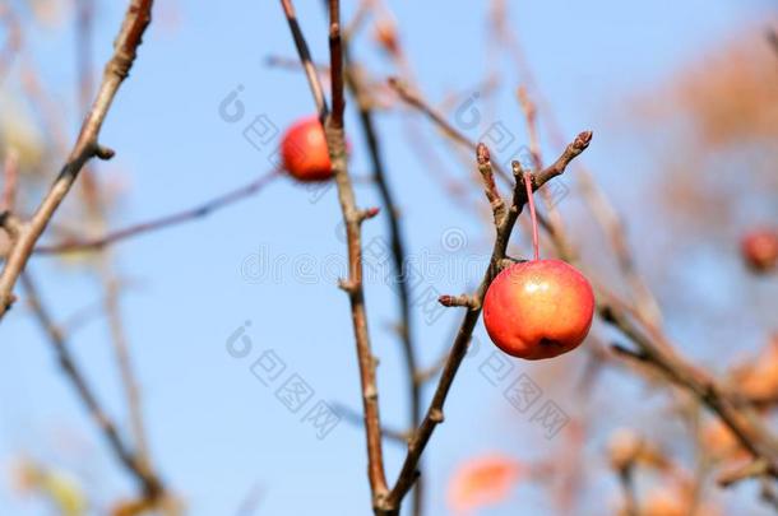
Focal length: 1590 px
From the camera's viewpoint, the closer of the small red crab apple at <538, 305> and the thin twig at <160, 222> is the small red crab apple.
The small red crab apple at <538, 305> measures 3.1 centimeters across.
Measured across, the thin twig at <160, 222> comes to 0.4 centimeters.
